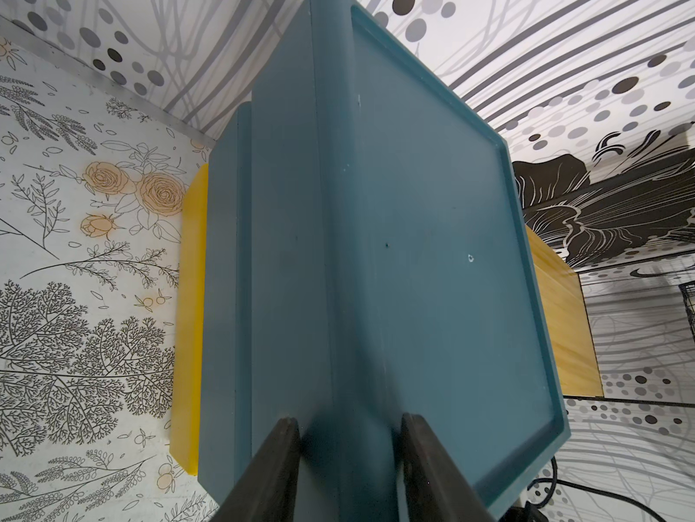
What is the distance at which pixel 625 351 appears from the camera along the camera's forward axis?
2.070 feet

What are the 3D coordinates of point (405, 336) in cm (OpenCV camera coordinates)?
(2.2, 2.7, 11.2)

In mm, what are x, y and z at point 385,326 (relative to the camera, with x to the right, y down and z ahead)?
(14, 22, 105)

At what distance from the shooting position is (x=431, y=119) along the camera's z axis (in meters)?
0.17

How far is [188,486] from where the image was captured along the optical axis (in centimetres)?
23.2

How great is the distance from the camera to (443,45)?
24.5cm

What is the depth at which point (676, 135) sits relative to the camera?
12.01 inches

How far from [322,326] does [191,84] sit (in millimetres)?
287

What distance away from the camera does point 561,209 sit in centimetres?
43.4

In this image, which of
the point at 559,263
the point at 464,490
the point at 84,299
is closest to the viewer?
the point at 464,490

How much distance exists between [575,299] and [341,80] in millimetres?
591

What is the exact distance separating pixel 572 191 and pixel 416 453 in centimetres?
45.1

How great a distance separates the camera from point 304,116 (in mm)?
118

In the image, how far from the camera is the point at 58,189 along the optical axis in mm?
218

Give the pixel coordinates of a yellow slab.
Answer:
(189,316)

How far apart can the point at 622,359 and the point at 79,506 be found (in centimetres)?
88.9

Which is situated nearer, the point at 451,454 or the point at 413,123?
the point at 451,454

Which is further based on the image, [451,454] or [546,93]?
[546,93]
